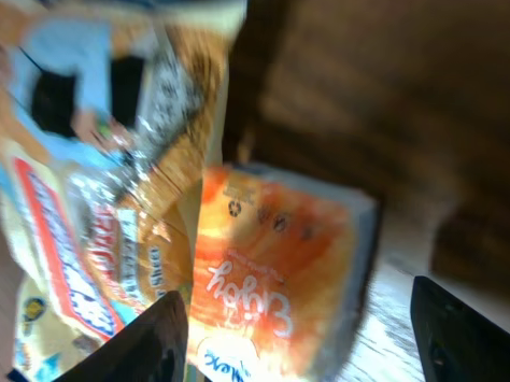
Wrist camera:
[INFO] fingers to the snack bag at (286, 226) forward along the gripper's axis: 0.9 centimeters
